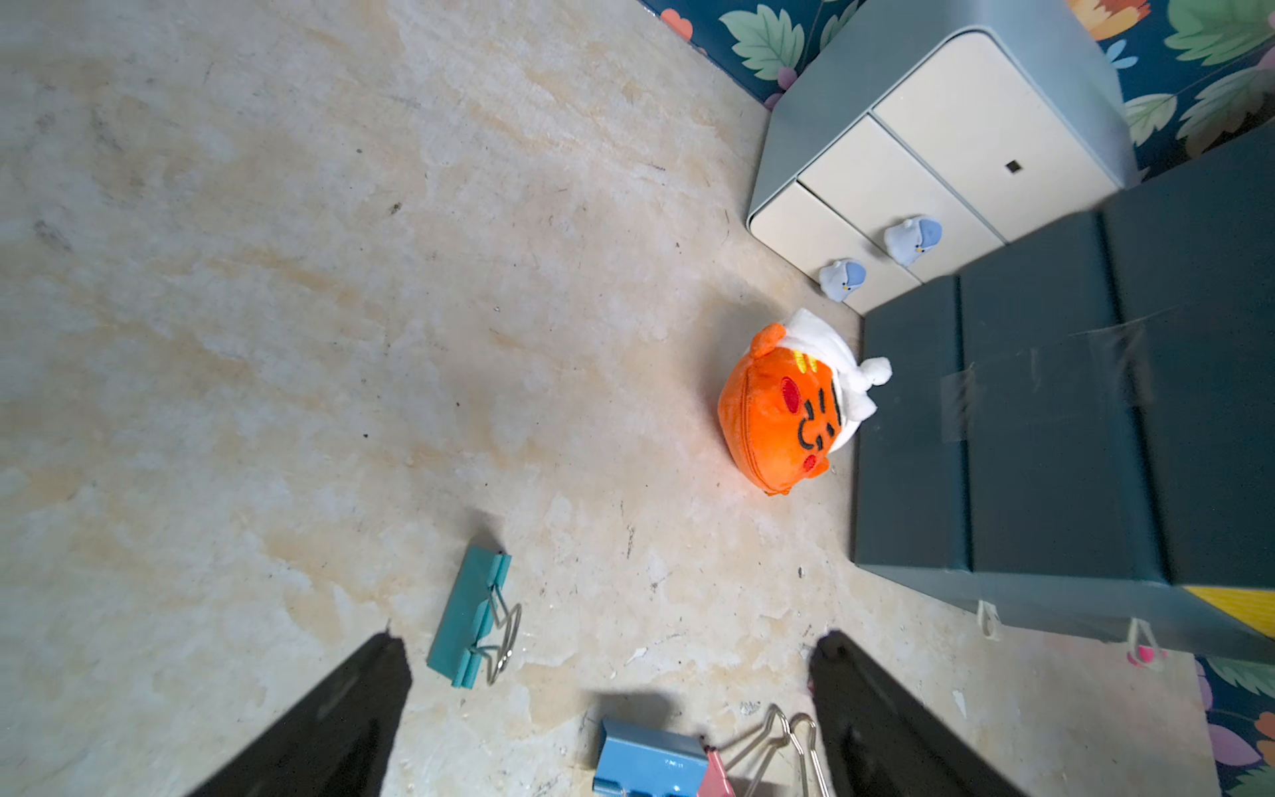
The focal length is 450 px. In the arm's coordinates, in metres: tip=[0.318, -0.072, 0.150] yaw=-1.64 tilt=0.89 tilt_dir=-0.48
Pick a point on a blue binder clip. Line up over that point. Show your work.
Blue binder clip: at (475, 610)
Where the gripper would land: (501, 606)
Offset right in the picture ≈ -0.009 m
Offset up in the picture ≈ -0.002 m
Picture right, in the arm's axes = (cos(yaw), sin(yaw)) = (cos(-1.64), sin(-1.64)) = (-0.069, -0.998)
Picture up, in the arm's axes = (-sin(yaw), cos(yaw)) = (0.998, -0.069)
Move = offset right × picture right + offset up × picture up = -0.009 × (-0.069, -0.998) + (-0.002) × (0.998, -0.069) = (-0.001, 0.009) m
New position = tip + move = (0.318, -0.072) + (-0.001, 0.009) = (0.317, -0.063) m
Length of the move = √((-0.001)² + 0.009²) = 0.009 m
Already lined up (within 0.02 m)? 0.009 < 0.02, so yes
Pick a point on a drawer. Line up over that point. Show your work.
Drawer: at (874, 184)
Where the gripper would land: (501, 606)
Offset right in the picture ≈ 0.210 m
Offset up in the picture ≈ 0.239 m
Picture right, in the arm's axes = (cos(yaw), sin(yaw)) = (cos(-1.64), sin(-1.64)) = (-0.069, -0.998)
Picture up, in the arm's axes = (-sin(yaw), cos(yaw)) = (0.998, -0.069)
Move = offset right × picture right + offset up × picture up = 0.210 × (-0.069, -0.998) + 0.239 × (0.998, -0.069) = (0.224, -0.226) m
New position = tip + move = (0.318, -0.072) + (0.224, -0.226) = (0.542, -0.298) m
Length of the move = √(0.224² + (-0.226)²) = 0.318 m
Already lined up (within 0.02 m)? 0.318 ≥ 0.02, so no
